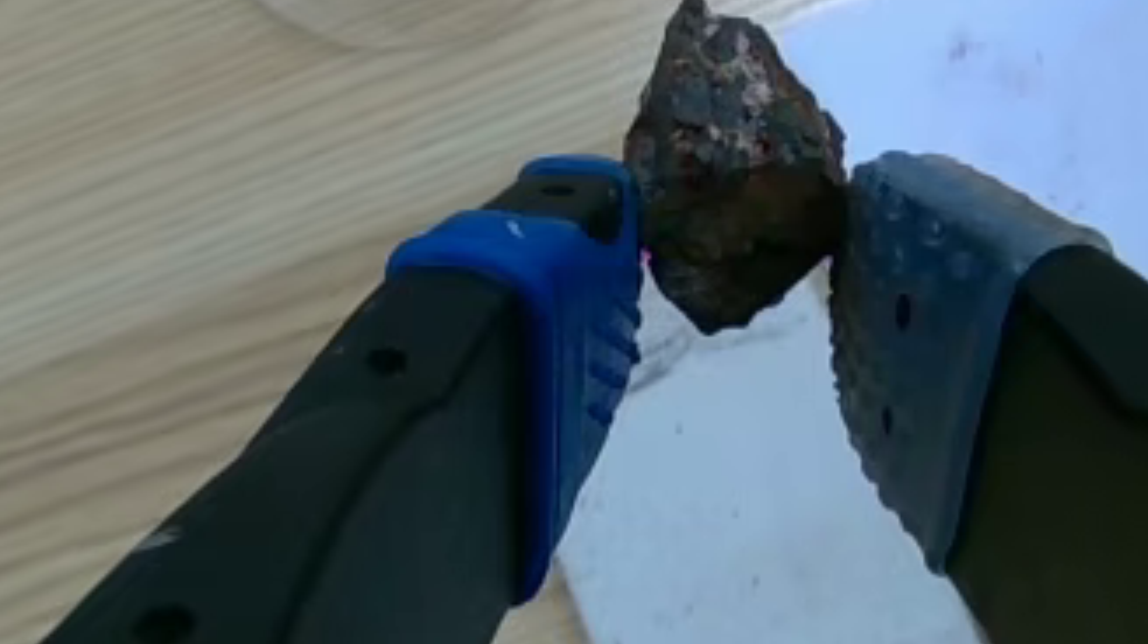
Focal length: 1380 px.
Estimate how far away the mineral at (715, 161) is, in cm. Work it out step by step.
True span ≈ 2.1 cm
Edges: (641, 220), (806, 91)
Span in the image = √((806 − 641)² + (220 − 91)²) = 209 px
Depth = focal length × true span ÷ span in the image = 1380 × 2.1 ÷ 209 = 13.9 cm
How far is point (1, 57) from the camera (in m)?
0.295
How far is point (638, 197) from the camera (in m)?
0.136
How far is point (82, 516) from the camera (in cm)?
26.6
